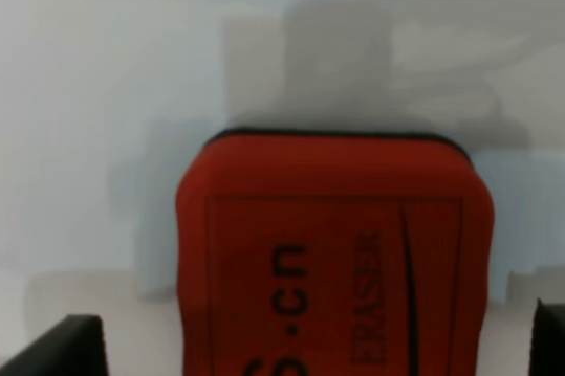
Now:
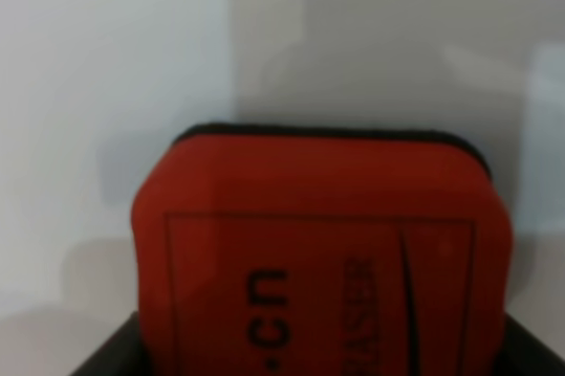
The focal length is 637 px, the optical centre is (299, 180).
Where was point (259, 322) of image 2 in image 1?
moved
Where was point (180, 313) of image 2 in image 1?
moved
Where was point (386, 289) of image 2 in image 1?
moved
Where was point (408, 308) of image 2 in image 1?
moved
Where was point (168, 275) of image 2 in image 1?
moved
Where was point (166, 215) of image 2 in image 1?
moved
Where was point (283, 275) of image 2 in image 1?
moved
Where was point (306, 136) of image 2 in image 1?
moved
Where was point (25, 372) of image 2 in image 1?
out of view
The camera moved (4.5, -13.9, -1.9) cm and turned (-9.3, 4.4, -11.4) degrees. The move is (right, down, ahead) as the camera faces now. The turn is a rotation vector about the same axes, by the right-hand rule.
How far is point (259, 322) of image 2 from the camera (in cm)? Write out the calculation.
Match in image 1: it moved, so can't triangulate
Depth by eye ~ 9.7 cm
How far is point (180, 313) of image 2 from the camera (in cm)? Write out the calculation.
Match in image 1: it moved, so can't triangulate
Depth by eye ~ 9.7 cm
